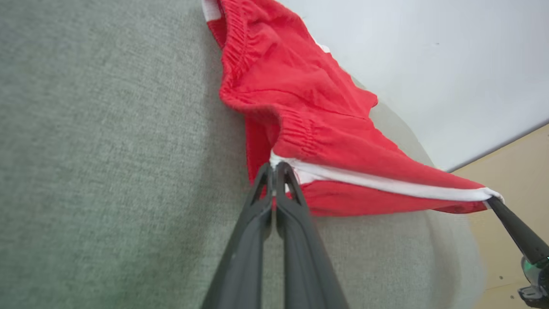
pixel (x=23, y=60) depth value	3.8in
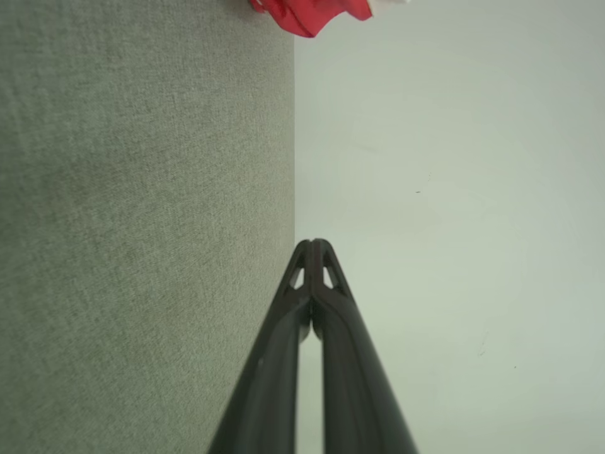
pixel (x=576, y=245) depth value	21.6in
